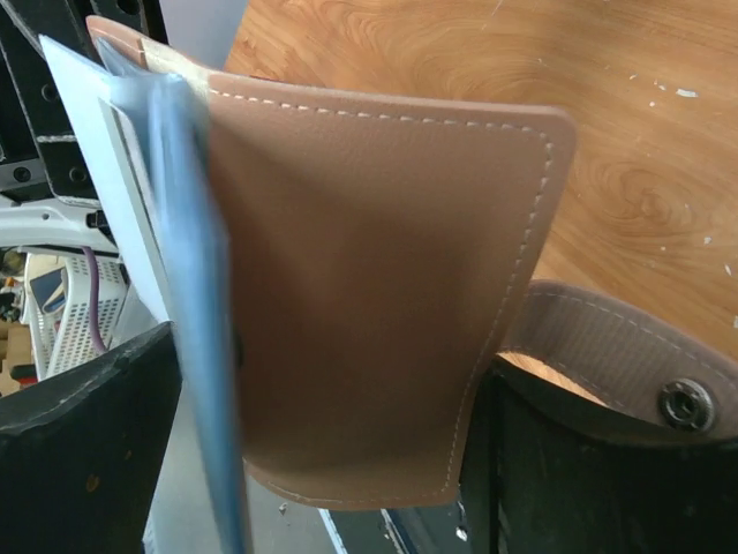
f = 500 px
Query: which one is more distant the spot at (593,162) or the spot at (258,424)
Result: the spot at (593,162)
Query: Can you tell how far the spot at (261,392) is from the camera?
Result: 10.7 cm
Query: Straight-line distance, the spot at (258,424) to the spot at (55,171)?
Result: 13.6 cm
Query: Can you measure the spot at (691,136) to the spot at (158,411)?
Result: 23.6 cm
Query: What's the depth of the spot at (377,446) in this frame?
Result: 11.9 cm
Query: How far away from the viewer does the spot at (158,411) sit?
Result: 12.4 cm
